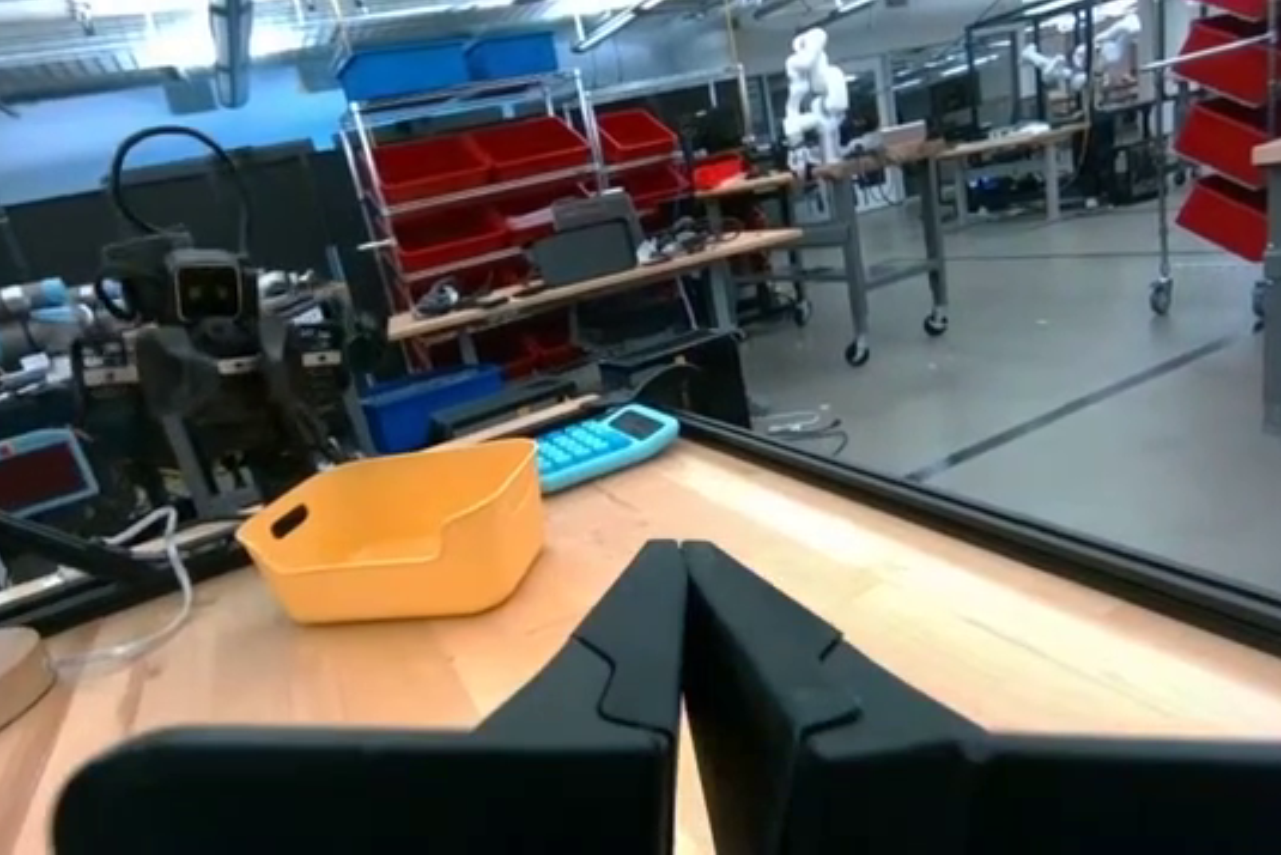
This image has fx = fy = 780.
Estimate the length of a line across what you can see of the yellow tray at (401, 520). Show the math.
Actual size ≈ 20.6 cm
Opposite edges: (255, 559), (542, 518)
Size in the image = sqrt((542 - 255)^2 + (559 - 518)^2) = 290 px
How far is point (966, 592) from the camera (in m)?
0.406
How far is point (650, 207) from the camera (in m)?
3.625
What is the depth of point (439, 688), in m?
0.427
